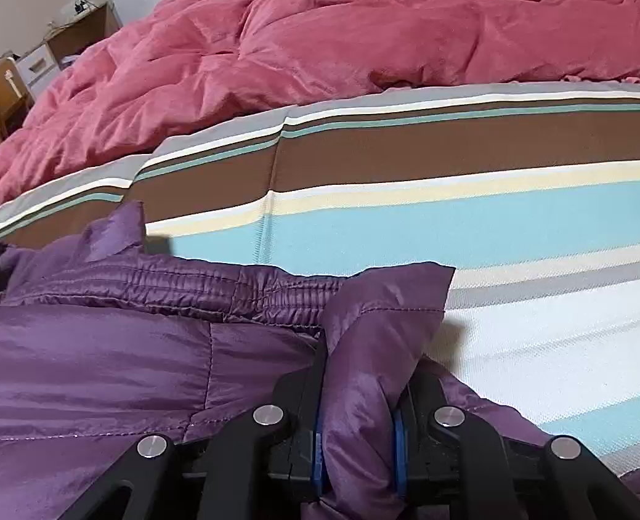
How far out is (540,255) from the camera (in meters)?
0.139

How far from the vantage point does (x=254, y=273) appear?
14.5 cm

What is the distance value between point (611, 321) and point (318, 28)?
435 mm

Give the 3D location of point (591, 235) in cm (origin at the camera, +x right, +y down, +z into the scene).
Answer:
(12.0, -1.0, 13.7)

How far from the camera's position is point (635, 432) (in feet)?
0.282

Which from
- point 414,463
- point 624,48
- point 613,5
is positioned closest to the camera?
point 414,463

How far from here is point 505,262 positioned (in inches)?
5.62

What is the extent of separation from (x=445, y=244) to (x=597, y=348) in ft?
0.253

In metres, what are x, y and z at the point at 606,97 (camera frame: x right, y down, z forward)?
(0.196, -0.114, 0.191)

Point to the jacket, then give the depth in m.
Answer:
(52, 382), 0.122 m

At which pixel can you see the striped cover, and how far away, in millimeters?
(607, 272), 125 millimeters

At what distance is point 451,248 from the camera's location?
0.502ft

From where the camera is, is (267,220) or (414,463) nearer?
(414,463)

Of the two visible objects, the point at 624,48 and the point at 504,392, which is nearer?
the point at 504,392

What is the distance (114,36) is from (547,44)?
0.955m

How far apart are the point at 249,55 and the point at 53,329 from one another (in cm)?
40.2

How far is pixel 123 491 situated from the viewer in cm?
5.5

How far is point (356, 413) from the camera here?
0.078m

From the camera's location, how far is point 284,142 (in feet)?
0.736
